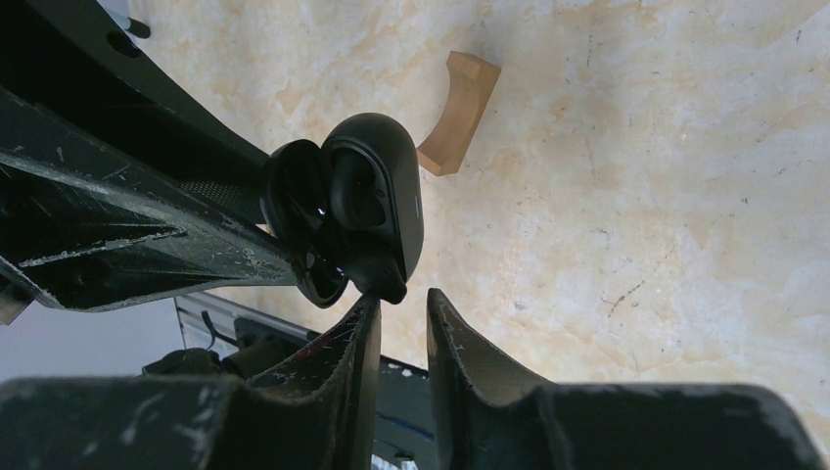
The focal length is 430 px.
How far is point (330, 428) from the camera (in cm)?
6.6
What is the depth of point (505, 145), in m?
0.275
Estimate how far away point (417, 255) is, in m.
0.151
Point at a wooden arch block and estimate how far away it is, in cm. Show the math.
Pixel: (458, 110)
Opposite edges: (428, 171), (477, 58)
Apparent span = √((477 − 428)² + (171 − 58)²) = 123 px
Real span ≈ 7.7 cm
Depth = focal length × real span / apparent span = 430 × 7.7 / 123 = 26.9 cm
